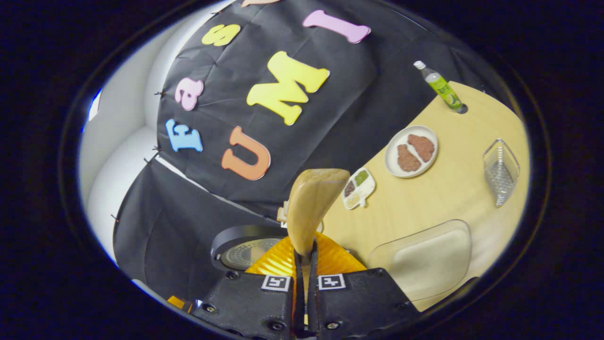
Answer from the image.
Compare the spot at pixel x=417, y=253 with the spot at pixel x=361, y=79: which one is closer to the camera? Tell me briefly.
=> The spot at pixel x=417, y=253 is nearer the lens.
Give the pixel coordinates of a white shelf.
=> I don't see the white shelf anywhere in the frame.
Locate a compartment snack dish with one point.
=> x=359, y=188
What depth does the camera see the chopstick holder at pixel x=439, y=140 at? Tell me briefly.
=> I can't find the chopstick holder in this picture.
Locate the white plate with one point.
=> x=411, y=151
